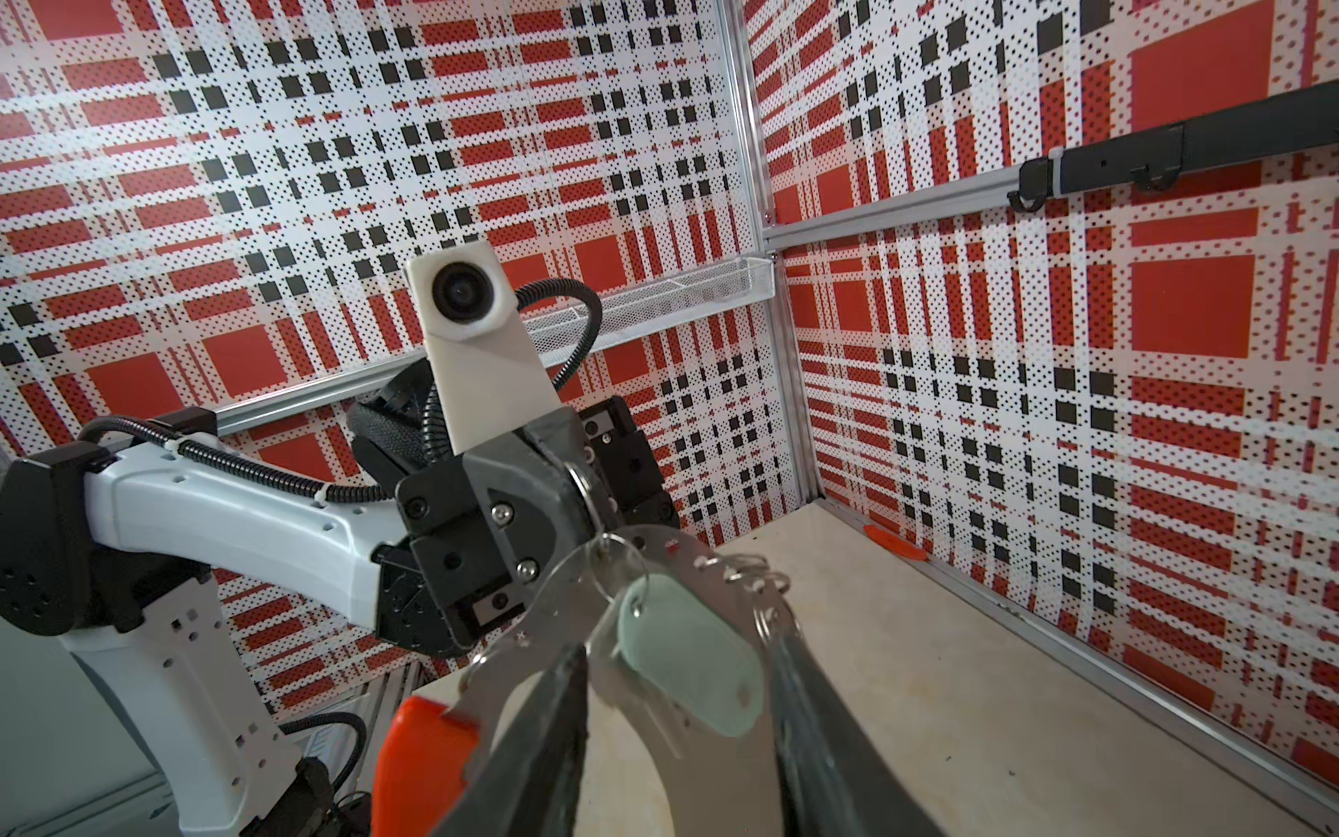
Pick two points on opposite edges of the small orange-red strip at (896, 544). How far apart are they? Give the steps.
Real size ≈ 10.3 cm
Opposite edges: (864, 526), (924, 561)
Apparent size = sqrt((924 - 864)^2 + (561 - 526)^2) = 69 px
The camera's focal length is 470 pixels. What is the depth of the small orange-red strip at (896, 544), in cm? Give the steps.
Distance from the camera = focal length * real size / apparent size = 470 * 10.3 / 69 = 70.2 cm
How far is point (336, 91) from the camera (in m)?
0.59
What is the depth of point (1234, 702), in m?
0.42
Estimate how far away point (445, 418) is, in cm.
19.0
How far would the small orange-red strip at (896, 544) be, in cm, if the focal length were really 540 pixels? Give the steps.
Distance from the camera = focal length * real size / apparent size = 540 * 10.3 / 69 = 80.6 cm
